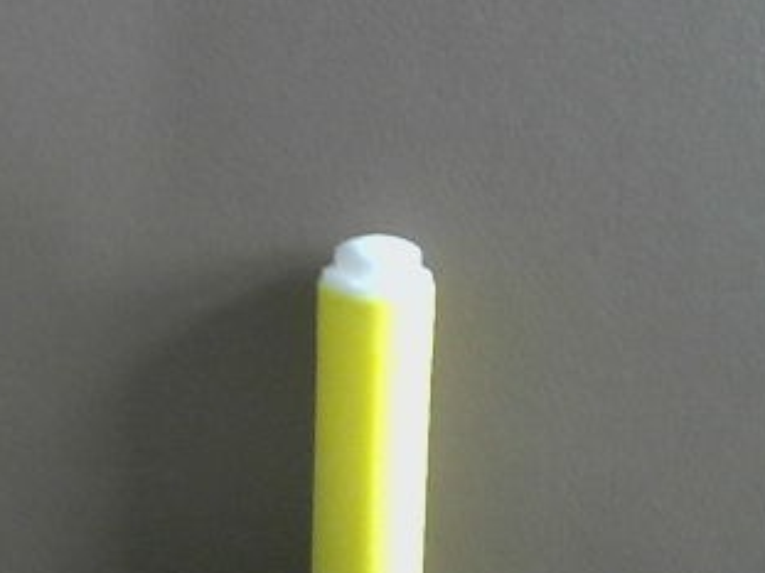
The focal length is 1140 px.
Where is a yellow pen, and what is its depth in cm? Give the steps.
Location: (377, 286)
Opposite edges: (316, 480), (424, 482)
Size in pixels = √((424 − 316)² + (482 − 480)²) = 108 px
Real size ≈ 1.5 cm
Distance from the camera = focal length × real size ÷ size in pixels = 1140 × 1.5 ÷ 108 = 15.8 cm
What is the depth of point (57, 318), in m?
0.163
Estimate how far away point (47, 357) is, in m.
0.164
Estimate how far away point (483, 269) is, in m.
0.165
